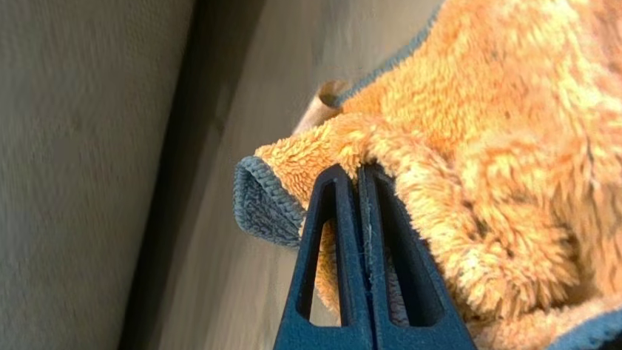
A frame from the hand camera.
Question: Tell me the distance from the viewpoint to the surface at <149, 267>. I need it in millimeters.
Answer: ~274 millimeters.

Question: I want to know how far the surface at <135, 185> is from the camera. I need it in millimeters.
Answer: ~257 millimeters.

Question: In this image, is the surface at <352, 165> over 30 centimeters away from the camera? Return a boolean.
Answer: False

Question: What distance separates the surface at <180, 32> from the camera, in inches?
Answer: ~9.4 inches.

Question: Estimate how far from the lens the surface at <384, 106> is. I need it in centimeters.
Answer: ~14.0 centimeters.

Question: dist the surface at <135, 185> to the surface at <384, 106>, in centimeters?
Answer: ~16.6 centimeters.

